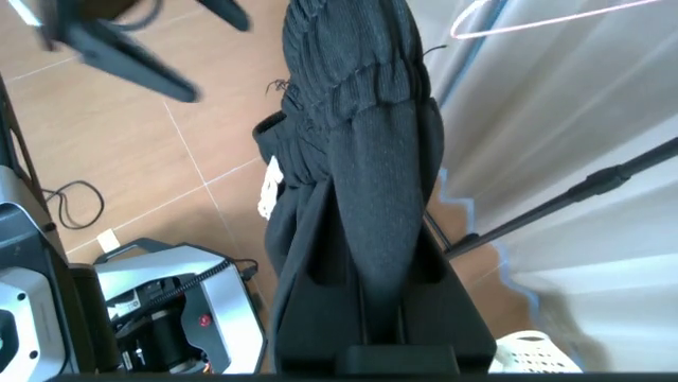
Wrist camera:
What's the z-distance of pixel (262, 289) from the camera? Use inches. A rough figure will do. roughly 46 inches
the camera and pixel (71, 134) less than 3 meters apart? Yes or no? yes
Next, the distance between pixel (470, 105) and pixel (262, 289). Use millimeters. roughly 893 millimeters
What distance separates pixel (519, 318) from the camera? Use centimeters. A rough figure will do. roughly 121 centimeters
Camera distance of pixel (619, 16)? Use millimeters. roughly 581 millimeters
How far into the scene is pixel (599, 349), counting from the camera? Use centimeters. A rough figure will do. roughly 101 centimeters
